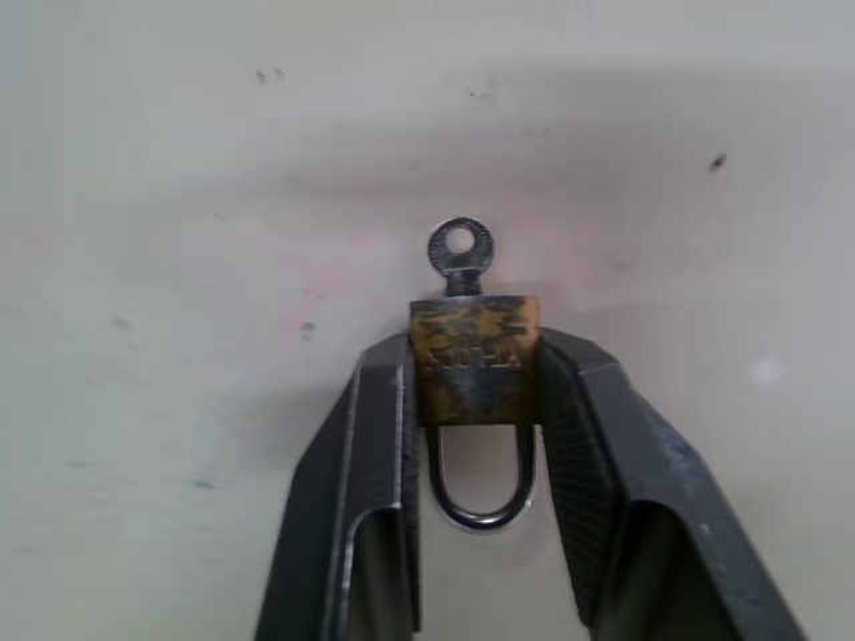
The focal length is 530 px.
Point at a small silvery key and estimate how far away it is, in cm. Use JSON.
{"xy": [460, 255], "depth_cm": 10.2}
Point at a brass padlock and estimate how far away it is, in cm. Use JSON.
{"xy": [477, 361], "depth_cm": 9.0}
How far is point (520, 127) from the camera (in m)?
0.112
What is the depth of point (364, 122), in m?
0.111
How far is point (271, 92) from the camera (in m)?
0.112
